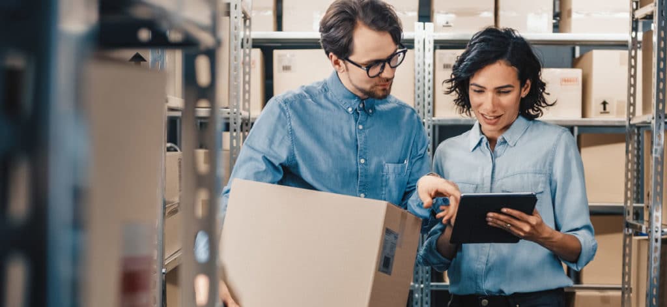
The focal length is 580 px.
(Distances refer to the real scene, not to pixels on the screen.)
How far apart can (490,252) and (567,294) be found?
1485mm

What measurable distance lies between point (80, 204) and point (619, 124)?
9.78ft

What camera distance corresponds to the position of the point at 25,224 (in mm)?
258

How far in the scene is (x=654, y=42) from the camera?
2.17 meters

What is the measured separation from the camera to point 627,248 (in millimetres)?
2514

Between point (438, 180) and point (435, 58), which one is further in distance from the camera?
point (435, 58)

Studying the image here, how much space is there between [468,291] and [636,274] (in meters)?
1.19

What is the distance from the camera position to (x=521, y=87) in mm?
1791

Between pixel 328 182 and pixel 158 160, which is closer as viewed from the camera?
pixel 158 160

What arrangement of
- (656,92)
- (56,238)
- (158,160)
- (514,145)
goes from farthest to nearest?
(656,92)
(514,145)
(158,160)
(56,238)

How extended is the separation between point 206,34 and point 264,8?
255 cm

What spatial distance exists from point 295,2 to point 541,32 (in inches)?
47.9

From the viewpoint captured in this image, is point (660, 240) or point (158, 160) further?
point (660, 240)

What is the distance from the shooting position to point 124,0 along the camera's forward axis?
0.35 m

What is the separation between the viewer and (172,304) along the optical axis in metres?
2.38

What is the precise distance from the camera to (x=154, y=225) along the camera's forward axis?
1.29 ft

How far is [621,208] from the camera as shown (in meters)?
2.96

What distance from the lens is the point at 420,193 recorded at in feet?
4.88

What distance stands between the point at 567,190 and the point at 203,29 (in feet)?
4.61

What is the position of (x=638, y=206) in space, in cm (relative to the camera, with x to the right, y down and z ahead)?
(137, 24, 262)

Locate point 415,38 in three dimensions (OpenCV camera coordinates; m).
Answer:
(0.39, -0.55, 2.81)

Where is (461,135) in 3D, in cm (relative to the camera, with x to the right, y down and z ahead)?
(42, -6, 191)

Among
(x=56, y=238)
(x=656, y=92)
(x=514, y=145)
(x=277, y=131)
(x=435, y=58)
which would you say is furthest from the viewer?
(x=435, y=58)
